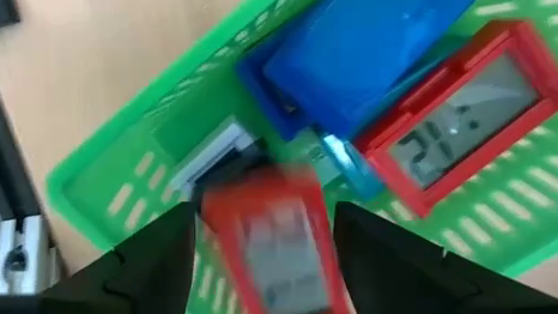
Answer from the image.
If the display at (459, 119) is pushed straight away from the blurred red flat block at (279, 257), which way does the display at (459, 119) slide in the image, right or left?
Right
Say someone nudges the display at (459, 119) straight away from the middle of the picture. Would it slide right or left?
Right
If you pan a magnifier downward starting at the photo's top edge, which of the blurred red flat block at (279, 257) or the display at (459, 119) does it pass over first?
The display
